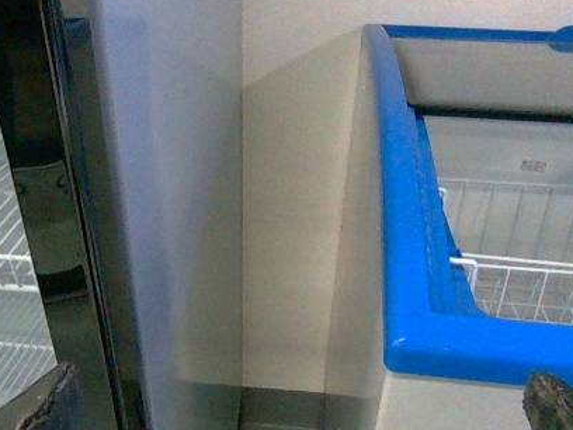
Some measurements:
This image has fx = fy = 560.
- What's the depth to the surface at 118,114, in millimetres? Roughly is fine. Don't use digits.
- two hundred eighty-four millimetres
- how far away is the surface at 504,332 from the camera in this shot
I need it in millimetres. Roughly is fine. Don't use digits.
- two hundred ninety-eight millimetres
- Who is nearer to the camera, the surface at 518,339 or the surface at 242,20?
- the surface at 518,339
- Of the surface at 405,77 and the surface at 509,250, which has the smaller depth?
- the surface at 405,77
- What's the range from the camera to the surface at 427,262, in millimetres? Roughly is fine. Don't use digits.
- three hundred forty-four millimetres
